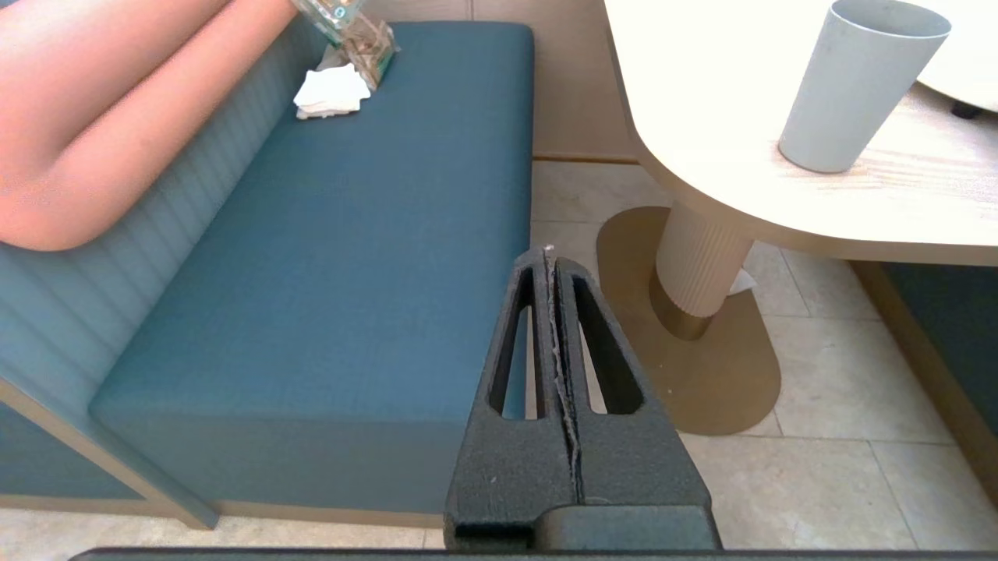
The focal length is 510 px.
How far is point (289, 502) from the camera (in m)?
0.82
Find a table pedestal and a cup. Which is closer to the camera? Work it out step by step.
Table pedestal: pixel (712, 367), depth ~ 114.6 cm
Cup: pixel (882, 37), depth ~ 33.2 cm
Compare the depths: 33.2 < 114.6
Closer to the camera: cup
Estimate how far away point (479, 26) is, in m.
1.31
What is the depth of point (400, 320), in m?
0.66
